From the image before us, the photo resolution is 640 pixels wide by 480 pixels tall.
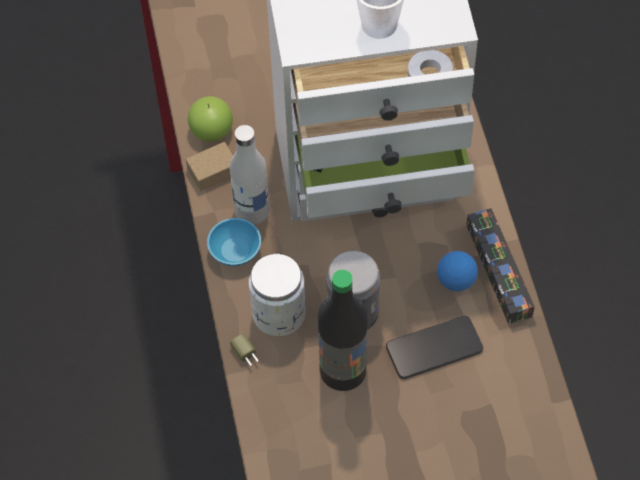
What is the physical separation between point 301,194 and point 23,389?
1.24m

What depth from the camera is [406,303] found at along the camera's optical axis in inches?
103.37

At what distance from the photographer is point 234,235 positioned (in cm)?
269.1

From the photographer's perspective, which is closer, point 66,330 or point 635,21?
point 66,330

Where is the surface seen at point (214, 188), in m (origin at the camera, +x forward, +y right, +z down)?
(2.747, -0.183, -0.089)

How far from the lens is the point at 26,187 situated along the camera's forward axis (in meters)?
3.88

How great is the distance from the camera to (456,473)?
97.24 inches

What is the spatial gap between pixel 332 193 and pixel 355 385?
0.32 metres

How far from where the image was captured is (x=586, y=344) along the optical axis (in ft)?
11.92

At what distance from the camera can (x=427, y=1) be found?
239.5 centimetres

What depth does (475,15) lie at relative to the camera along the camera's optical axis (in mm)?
4129

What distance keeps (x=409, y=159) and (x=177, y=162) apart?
55.10 inches

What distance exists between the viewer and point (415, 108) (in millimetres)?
2390

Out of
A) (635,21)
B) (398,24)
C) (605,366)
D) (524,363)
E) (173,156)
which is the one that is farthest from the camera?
(635,21)

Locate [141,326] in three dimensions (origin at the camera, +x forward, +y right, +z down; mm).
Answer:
(3676, -414, 200)

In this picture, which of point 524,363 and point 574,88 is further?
point 574,88

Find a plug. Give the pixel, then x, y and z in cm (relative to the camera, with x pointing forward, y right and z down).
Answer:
(243, 348), at (256.1, -12.4, 17.5)

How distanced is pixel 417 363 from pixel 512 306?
181mm
